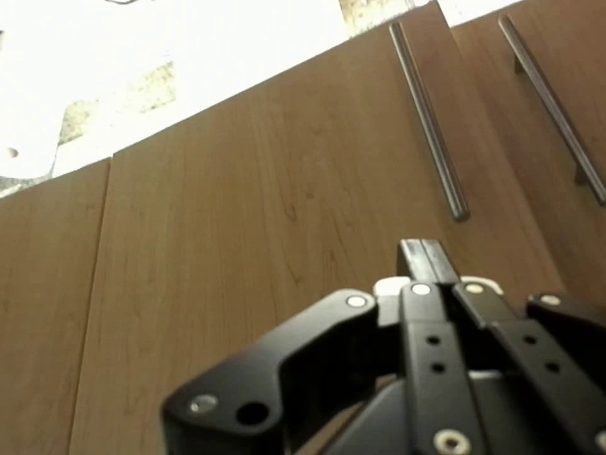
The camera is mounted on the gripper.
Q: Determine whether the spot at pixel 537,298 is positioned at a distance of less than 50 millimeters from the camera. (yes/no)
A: no
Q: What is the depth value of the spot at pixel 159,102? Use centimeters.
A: about 109.3 centimeters
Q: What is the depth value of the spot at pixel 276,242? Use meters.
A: about 0.383 meters
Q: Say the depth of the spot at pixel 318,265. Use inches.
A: about 13.9 inches
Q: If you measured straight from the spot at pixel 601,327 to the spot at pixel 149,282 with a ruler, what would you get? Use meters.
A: about 0.394 meters
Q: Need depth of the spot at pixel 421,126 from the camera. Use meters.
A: about 0.359 meters
